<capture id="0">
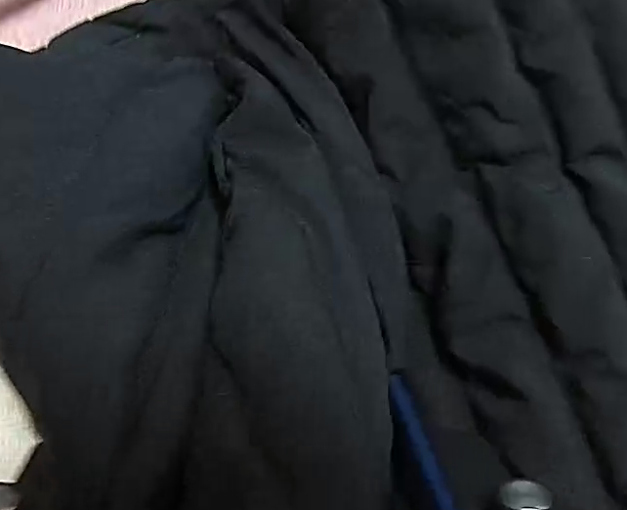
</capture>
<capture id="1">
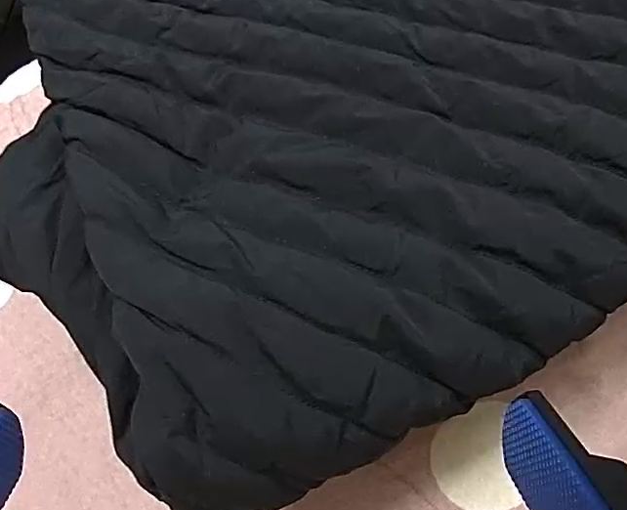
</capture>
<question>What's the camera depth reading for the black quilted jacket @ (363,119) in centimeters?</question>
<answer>Around 19.4 cm.</answer>
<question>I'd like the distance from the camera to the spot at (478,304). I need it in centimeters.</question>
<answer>Around 17.0 cm.</answer>
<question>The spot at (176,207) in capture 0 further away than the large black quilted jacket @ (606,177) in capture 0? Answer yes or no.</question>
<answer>No.</answer>
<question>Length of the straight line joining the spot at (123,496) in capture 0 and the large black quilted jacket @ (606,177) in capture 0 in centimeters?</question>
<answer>Around 15.5 cm.</answer>
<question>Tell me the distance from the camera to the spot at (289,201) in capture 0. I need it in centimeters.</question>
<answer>Around 12.4 cm.</answer>
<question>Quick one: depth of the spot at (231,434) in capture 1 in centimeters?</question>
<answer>Around 15.1 cm.</answer>
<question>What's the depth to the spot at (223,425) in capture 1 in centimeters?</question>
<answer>Around 15.0 cm.</answer>
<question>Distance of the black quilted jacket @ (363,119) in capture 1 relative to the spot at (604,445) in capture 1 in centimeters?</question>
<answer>Around 23.4 cm.</answer>
